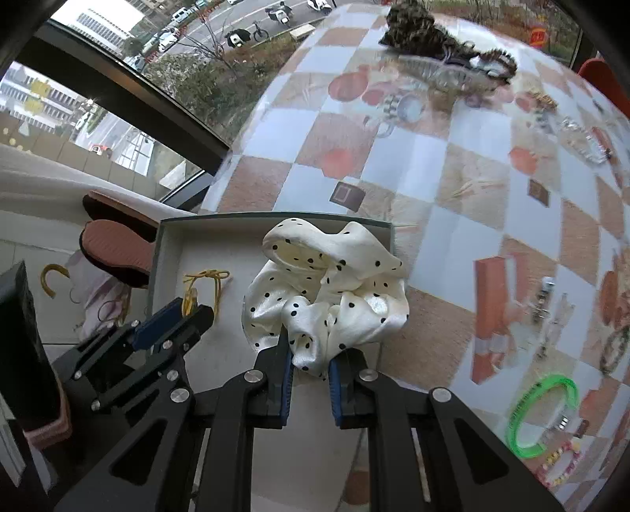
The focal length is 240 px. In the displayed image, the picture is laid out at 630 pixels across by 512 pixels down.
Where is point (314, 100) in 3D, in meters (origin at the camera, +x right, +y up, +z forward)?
(0.006, 0.177, 0.210)

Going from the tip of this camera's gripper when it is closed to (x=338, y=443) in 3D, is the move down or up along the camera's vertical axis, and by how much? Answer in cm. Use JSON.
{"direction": "down", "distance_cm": 10.5}

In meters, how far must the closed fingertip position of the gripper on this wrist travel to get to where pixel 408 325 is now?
0.077

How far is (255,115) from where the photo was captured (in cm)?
23.4

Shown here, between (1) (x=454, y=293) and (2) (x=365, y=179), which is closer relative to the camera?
(1) (x=454, y=293)

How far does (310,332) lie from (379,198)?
0.126 meters

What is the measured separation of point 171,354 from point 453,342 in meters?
0.185

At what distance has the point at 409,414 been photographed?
0.063 metres

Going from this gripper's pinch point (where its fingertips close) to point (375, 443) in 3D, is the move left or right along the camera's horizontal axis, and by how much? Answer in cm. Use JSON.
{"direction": "right", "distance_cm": 1.7}

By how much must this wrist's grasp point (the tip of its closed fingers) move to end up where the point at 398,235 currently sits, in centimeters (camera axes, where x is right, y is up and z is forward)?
(6.6, 6.1, 4.2)

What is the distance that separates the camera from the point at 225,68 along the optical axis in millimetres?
1417

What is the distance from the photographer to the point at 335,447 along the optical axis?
15.8 cm

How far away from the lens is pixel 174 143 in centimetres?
52.4

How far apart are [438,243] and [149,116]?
2.112 feet

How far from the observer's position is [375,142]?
0.185 meters

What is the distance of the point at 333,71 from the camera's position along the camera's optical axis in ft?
0.687

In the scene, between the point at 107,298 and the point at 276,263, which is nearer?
the point at 276,263

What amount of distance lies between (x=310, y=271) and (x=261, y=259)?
0.091 m

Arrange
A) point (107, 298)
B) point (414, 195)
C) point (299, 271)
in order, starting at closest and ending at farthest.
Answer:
1. point (299, 271)
2. point (414, 195)
3. point (107, 298)

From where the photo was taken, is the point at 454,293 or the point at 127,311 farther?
the point at 127,311

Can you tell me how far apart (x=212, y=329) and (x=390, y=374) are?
0.158 m

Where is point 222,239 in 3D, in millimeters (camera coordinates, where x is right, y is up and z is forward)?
(-79, 27, 211)

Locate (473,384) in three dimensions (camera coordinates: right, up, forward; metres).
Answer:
(0.123, -0.087, 0.135)

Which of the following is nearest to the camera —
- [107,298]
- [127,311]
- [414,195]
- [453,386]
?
[453,386]

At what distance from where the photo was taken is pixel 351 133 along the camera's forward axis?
19.3 cm

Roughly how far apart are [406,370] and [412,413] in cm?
10.4

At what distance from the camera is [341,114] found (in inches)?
7.81
